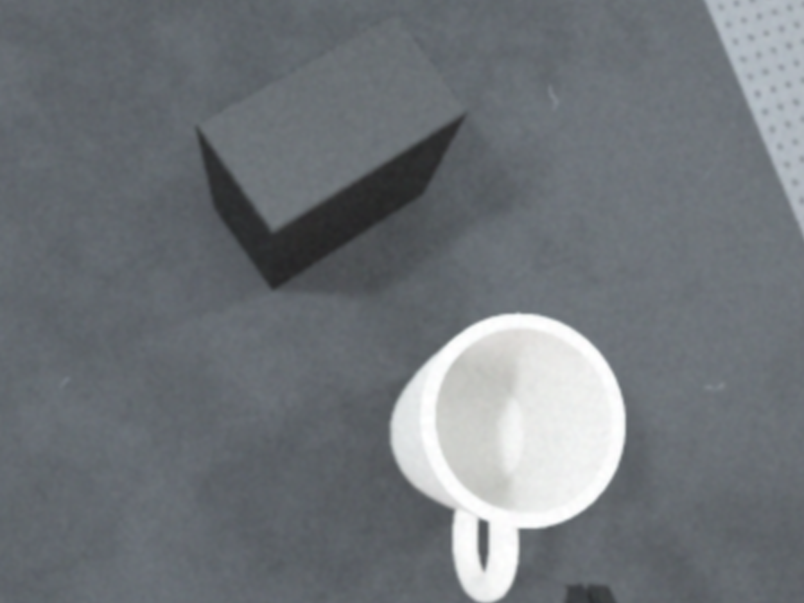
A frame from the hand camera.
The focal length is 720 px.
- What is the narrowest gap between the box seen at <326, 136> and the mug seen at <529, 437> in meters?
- 0.070 meters
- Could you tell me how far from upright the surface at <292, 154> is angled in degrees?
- 90 deg
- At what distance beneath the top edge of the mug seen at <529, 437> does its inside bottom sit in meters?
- 0.088 meters
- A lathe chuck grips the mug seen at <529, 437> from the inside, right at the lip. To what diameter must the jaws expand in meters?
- 0.069 meters
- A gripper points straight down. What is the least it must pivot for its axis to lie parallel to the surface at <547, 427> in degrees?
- 3 deg
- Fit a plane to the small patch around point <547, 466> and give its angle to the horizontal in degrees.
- 87 deg
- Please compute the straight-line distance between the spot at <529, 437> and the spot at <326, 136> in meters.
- 0.168 meters
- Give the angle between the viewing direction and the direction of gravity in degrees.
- 17 deg
